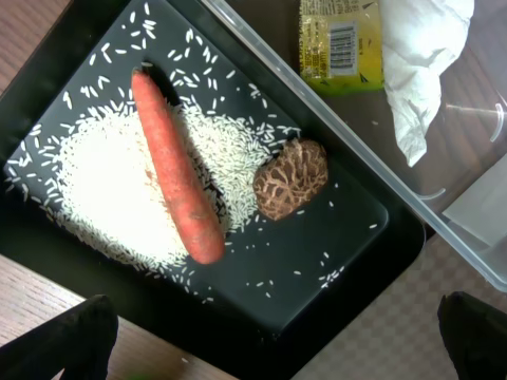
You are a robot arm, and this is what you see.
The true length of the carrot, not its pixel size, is 5 inches.
